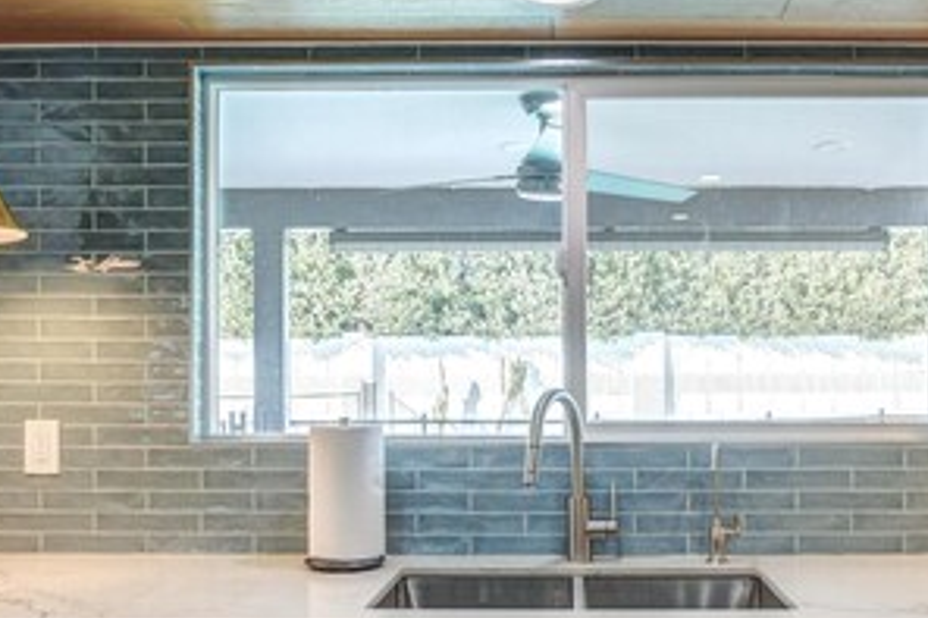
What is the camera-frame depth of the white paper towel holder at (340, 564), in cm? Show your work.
Opposite edges: (305, 565), (384, 564)
Actual size parallel to the image plane ≈ 16.0 cm
Size in pixels = √((384 − 305)² + (565 − 564)²) = 79 px
Focal length ≈ 1130 px
Distance = focal length × actual size ÷ size in pixels = 1130 × 16.0 ÷ 79 = 228.9 cm
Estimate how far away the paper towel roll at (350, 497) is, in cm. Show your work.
Opposite edges: (346, 421), (345, 571)
Actual size parallel to the image plane ≈ 30.1 cm
Size in pixels = √((346 − 345)² + (571 − 421)²) = 150 px
Distance = focal length × actual size ÷ size in pixels = 1130 × 30.1 ÷ 150 = 226.8 cm
